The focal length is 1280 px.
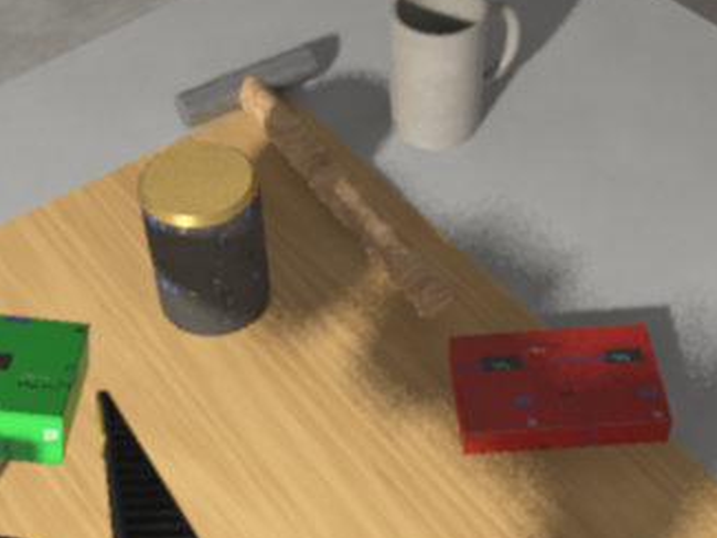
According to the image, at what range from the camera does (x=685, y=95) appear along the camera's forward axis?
0.99 metres

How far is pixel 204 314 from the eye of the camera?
2.668 feet

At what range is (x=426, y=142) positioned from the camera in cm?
95.2

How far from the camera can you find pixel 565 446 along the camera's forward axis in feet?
2.52

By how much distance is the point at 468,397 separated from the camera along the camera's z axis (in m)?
0.77
